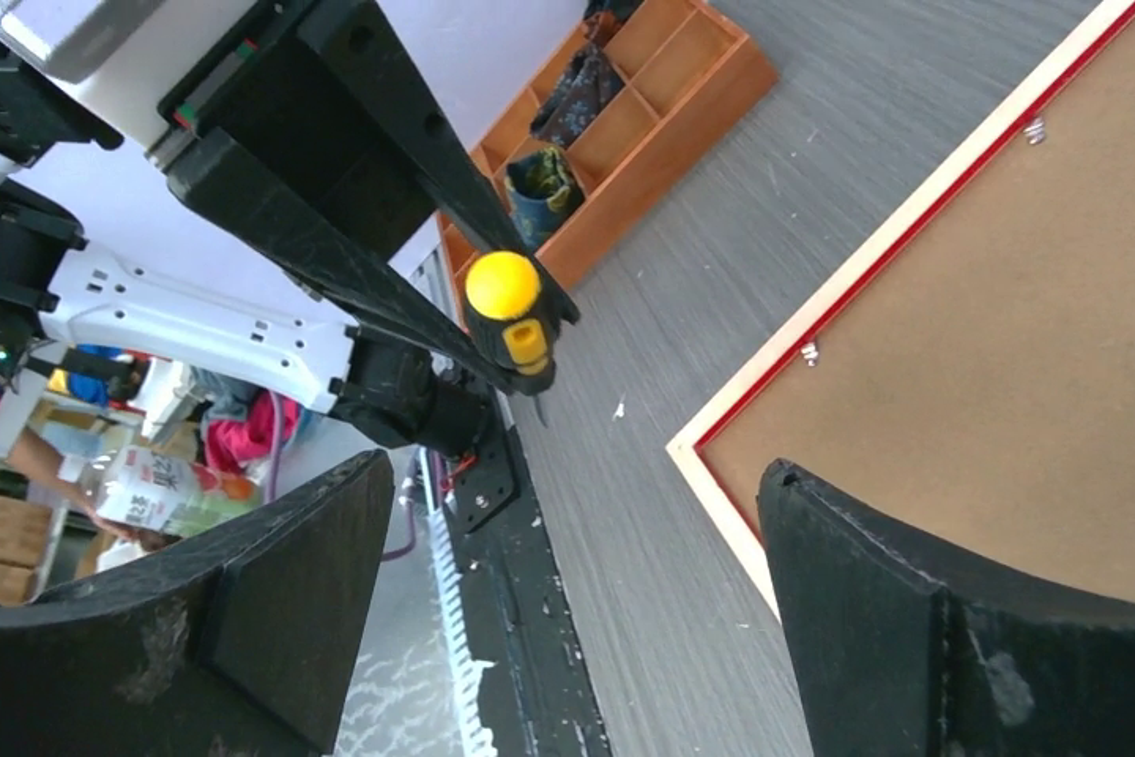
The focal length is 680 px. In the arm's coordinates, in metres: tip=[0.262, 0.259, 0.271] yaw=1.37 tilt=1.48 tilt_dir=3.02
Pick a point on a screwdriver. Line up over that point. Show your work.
Screwdriver: at (513, 316)
Where the gripper would land: (932, 654)
Gap right in the picture ≈ -0.025 m
Gap up in the picture ≈ 0.057 m
Picture right, in the arm's axes = (cos(yaw), sin(yaw)) = (cos(1.37), sin(1.37)) = (0.199, 0.980)
Picture up, in the arm's axes = (-sin(yaw), cos(yaw)) = (-0.980, 0.199)
Move = gap right · picture right + gap up · picture up = -0.025 · (0.199, 0.980) + 0.057 · (-0.980, 0.199) = (-0.061, -0.013) m
Target = tip + move = (0.262, 0.259) + (-0.061, -0.013) = (0.201, 0.246) m
Length of the move = √((-0.061)² + (-0.013)²) = 0.062 m
Already lined up (within 0.02 m)? 0.062 ≥ 0.02, so no
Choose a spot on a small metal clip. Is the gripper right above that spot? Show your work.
Small metal clip: at (1033, 130)
Where the gripper would land: (932, 654)
Gap right in the picture ≈ 0.126 m
Gap up in the picture ≈ 0.251 m
Picture right, in the arm's axes = (cos(yaw), sin(yaw)) = (cos(1.37), sin(1.37)) = (0.199, 0.980)
Picture up, in the arm's axes = (-sin(yaw), cos(yaw)) = (-0.980, 0.199)
Move = gap right · picture right + gap up · picture up = 0.126 · (0.199, 0.980) + 0.251 · (-0.980, 0.199) = (-0.221, 0.173) m
Target = tip + move = (0.262, 0.259) + (-0.221, 0.173) = (0.041, 0.432) m
Length of the move = √((-0.221)² + 0.173²) = 0.281 m
Lined up (within 0.02 m)? 0.281 ≥ 0.02, so no
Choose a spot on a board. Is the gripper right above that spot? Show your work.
Board: at (1019, 402)
Where the gripper would land: (932, 654)
Gap right in the picture ≈ 0.070 m
Gap up in the picture ≈ 0.103 m
Picture right, in the arm's axes = (cos(yaw), sin(yaw)) = (cos(1.37), sin(1.37)) = (0.199, 0.980)
Picture up, in the arm's axes = (-sin(yaw), cos(yaw)) = (-0.980, 0.199)
Move = gap right · picture right + gap up · picture up = 0.070 · (0.199, 0.980) + 0.103 · (-0.980, 0.199) = (-0.087, 0.089) m
Target = tip + move = (0.262, 0.259) + (-0.087, 0.089) = (0.175, 0.348) m
Length of the move = √((-0.087)² + 0.089²) = 0.124 m
Lined up (within 0.02 m)? 0.124 ≥ 0.02, so no
